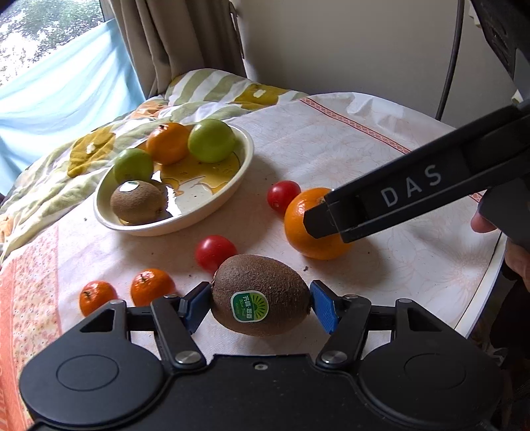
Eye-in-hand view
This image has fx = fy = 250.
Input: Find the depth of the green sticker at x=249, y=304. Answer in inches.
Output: Approximately 5 inches.
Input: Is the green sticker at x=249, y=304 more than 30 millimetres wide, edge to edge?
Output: no
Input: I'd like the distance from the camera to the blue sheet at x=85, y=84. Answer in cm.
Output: The blue sheet at x=85, y=84 sits about 96 centimetres away.
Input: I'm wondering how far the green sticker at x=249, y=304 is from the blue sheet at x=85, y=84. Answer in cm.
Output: Just about 156 centimetres.
